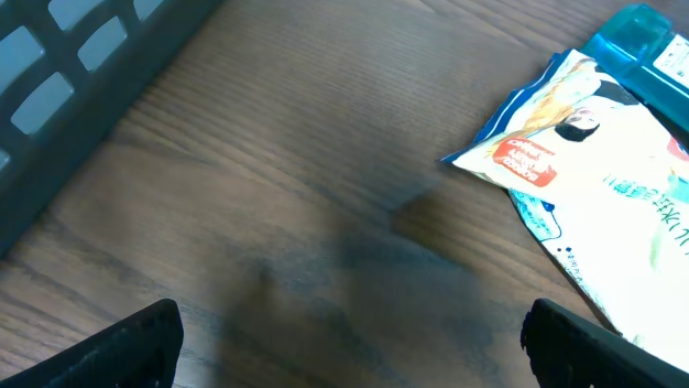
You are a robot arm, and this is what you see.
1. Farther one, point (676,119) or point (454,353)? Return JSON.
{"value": "point (676,119)"}
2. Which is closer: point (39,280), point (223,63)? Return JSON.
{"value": "point (39,280)"}
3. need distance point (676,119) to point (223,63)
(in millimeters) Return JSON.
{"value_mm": 277}
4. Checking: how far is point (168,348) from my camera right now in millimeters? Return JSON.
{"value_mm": 93}
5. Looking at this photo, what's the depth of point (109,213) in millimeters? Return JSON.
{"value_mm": 172}
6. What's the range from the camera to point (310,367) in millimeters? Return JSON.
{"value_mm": 157}
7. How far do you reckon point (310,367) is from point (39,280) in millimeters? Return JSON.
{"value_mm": 125}
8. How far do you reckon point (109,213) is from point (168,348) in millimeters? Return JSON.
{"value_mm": 109}
